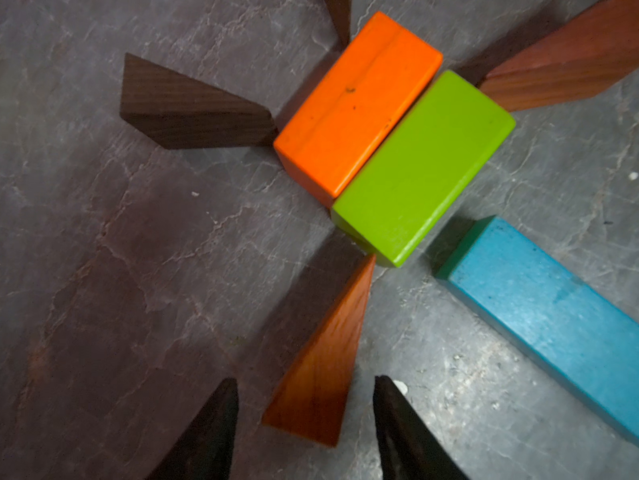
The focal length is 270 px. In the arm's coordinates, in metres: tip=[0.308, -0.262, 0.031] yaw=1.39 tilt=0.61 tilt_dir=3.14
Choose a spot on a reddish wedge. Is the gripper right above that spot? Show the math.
Reddish wedge: at (320, 357)
Going straight down, the gripper lands at: (306, 390)
Gap right in the picture ~ 0.006 m
Gap up in the picture ~ 0.013 m
Picture right, in the arm's axes = (cos(yaw), sin(yaw)) = (cos(1.39), sin(1.39)) = (0.180, 0.984)
Picture up, in the arm's axes = (-sin(yaw), cos(yaw)) = (-0.984, 0.180)
Move = gap right * picture right + gap up * picture up = 0.006 * (0.180, 0.984) + 0.013 * (-0.984, 0.180) = (-0.012, 0.008) m
Goal = tip + move = (0.308, -0.262) + (-0.012, 0.008) = (0.296, -0.254) m
Distance to move = sqrt((-0.012)**2 + 0.008**2) = 0.014 m
Lined up (within 0.02 m)? 0.014 < 0.02, so yes
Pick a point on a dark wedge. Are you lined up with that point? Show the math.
Dark wedge: at (191, 112)
Going straight down, the gripper lands at: (306, 390)
Gap right in the picture ~ -0.042 m
Gap up in the picture ~ 0.095 m
Picture right, in the arm's axes = (cos(yaw), sin(yaw)) = (cos(1.39), sin(1.39)) = (0.180, 0.984)
Picture up, in the arm's axes = (-sin(yaw), cos(yaw)) = (-0.984, 0.180)
Move = gap right * picture right + gap up * picture up = -0.042 * (0.180, 0.984) + 0.095 * (-0.984, 0.180) = (-0.101, -0.024) m
Goal = tip + move = (0.308, -0.262) + (-0.101, -0.024) = (0.207, -0.286) m
Distance to move = sqrt((-0.101)**2 + (-0.024)**2) = 0.104 m
Lined up (within 0.02 m)? 0.104 >= 0.02, so no
